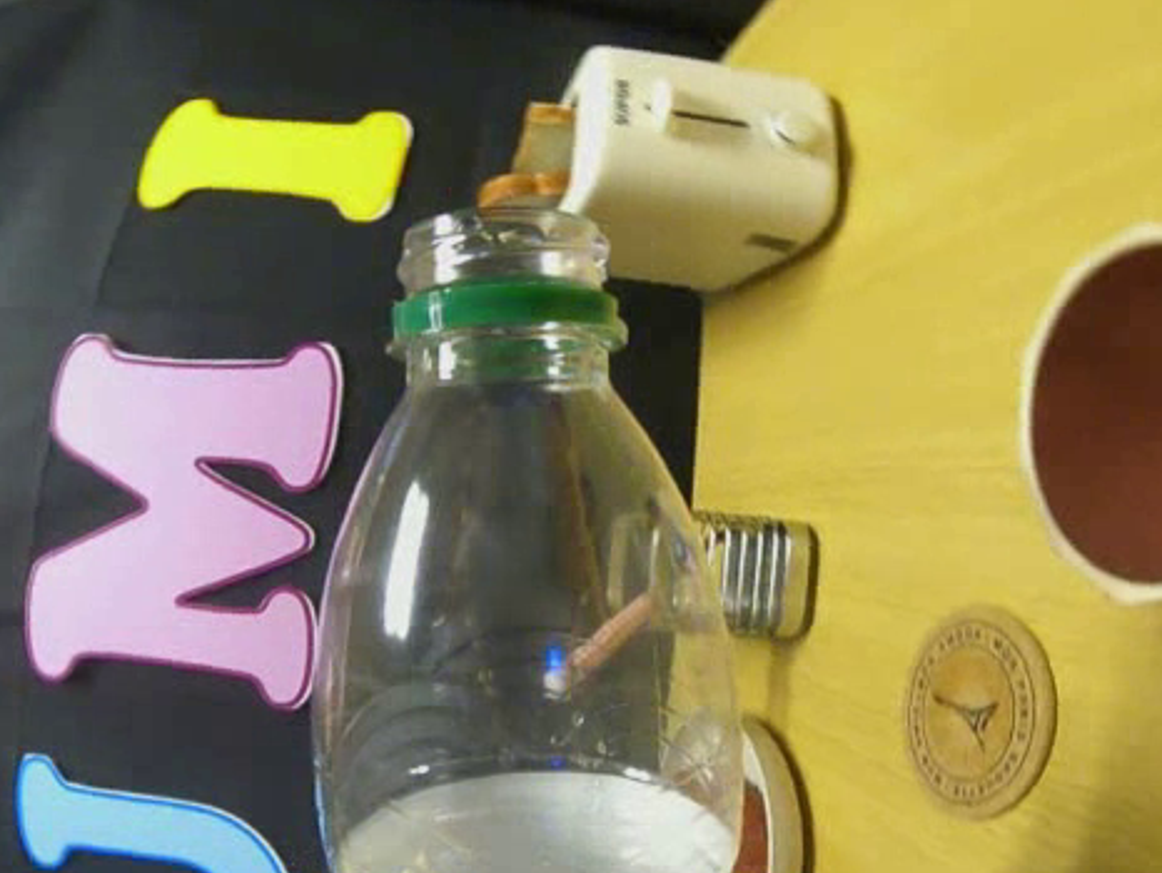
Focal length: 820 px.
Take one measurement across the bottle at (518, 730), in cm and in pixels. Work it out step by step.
Physical span ≈ 5.9 cm
Edge pixels: (316, 754), (734, 705)
Span in pixels = √((734 - 316)² + (754 - 705)²) = 421 px
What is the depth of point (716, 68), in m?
0.385
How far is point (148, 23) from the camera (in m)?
0.713
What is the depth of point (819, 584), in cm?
47.0
